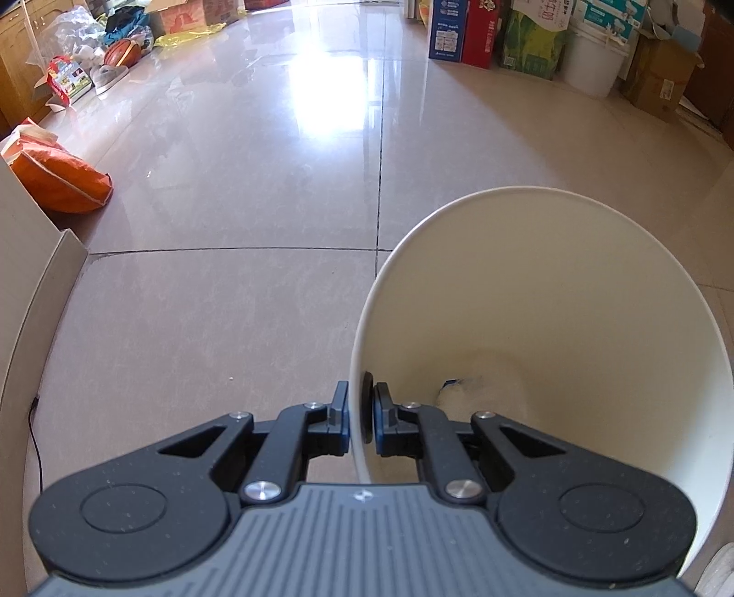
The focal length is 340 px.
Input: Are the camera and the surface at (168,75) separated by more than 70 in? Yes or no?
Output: No.
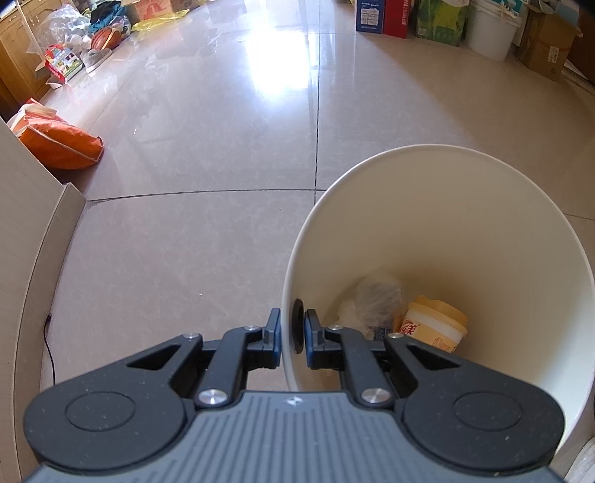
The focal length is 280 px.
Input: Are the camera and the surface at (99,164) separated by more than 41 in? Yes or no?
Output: No.
